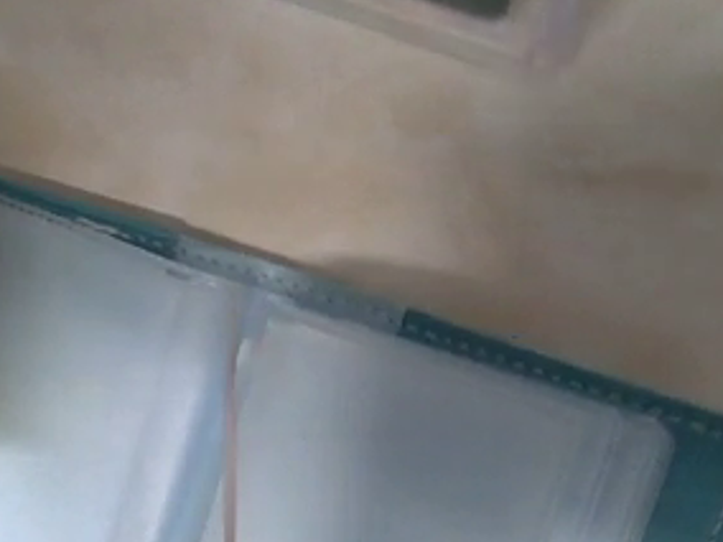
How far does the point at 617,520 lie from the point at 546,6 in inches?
3.25

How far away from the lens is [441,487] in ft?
0.55

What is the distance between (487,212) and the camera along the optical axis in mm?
170

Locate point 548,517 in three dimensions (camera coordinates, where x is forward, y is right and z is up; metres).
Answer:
(0.167, 0.031, -0.041)

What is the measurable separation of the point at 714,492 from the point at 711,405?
0.045 feet

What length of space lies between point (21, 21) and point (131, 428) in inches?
3.03

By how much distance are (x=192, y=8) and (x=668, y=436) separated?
10.7 cm

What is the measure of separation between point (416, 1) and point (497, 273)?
0.151 ft

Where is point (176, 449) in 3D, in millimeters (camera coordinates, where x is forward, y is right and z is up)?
(175, -33, -32)

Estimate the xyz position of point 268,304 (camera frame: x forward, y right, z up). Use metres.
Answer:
(0.174, -0.016, -0.006)

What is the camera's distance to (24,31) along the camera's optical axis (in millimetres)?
183

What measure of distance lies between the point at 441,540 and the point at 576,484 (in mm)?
24

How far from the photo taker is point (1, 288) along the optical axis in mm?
179

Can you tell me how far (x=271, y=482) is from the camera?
0.565 feet

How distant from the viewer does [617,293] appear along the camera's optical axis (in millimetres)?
166

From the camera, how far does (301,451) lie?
0.17 meters

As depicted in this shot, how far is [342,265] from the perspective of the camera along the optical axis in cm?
17.3

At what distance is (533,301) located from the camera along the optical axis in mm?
168
